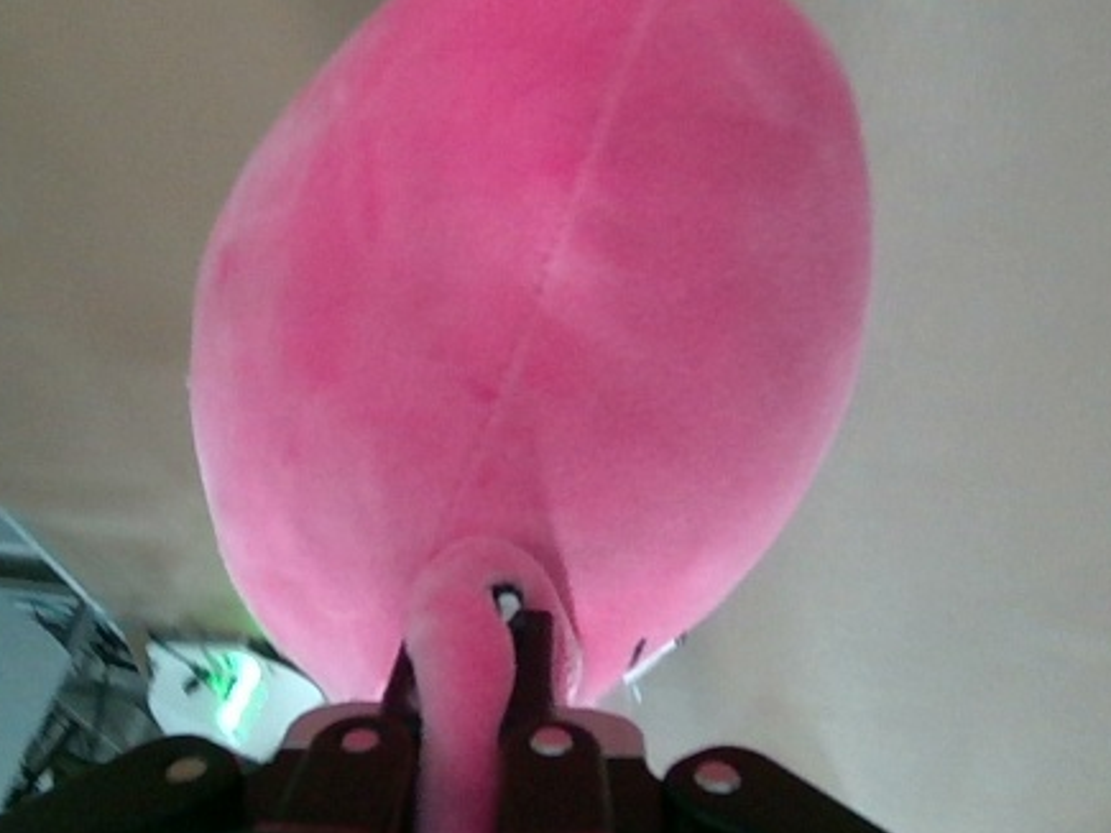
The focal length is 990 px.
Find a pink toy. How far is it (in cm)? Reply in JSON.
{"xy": [535, 300], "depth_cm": 15.9}
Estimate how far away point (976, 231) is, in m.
0.50
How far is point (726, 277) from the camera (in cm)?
16.8
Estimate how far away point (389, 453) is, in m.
0.16
